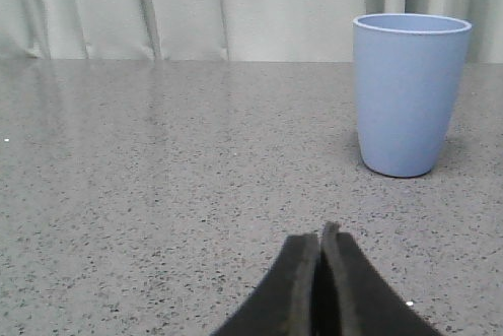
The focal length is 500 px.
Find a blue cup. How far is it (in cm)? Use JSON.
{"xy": [409, 56], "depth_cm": 30.8}
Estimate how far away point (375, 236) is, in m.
0.286
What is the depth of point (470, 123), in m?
0.466
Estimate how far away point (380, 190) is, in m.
0.338
